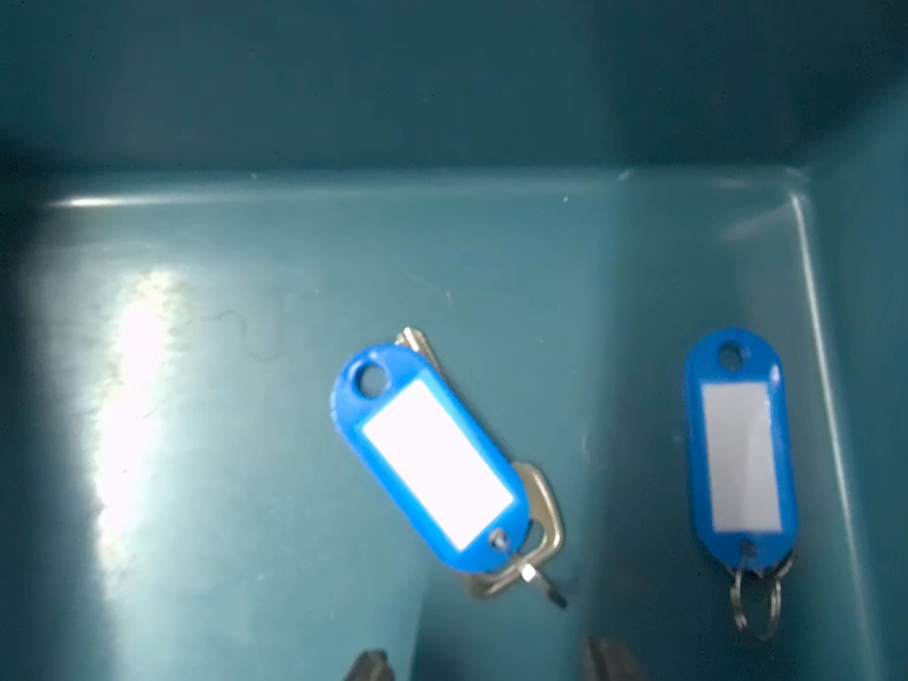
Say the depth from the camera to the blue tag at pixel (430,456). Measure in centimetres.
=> 11.2
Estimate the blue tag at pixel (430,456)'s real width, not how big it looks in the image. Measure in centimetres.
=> 2.1
